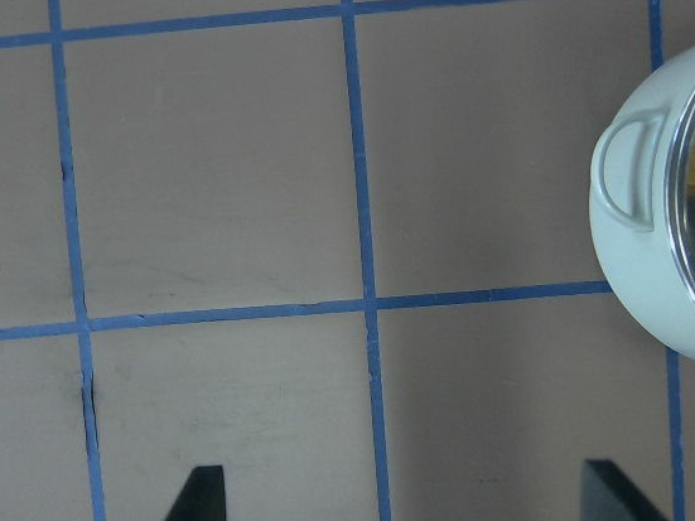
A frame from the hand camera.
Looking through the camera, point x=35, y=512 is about 49.3 centimetres away.
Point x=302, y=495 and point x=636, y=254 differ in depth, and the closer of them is point x=636, y=254.
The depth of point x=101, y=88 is 47.9 centimetres.
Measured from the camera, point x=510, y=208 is 46.7 centimetres away.
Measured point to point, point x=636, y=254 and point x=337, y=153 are 23.3 centimetres apart.
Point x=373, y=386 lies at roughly 47.7 centimetres from the camera.
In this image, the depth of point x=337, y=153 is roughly 47.2 centimetres.
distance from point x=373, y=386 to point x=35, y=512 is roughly 30.6 centimetres
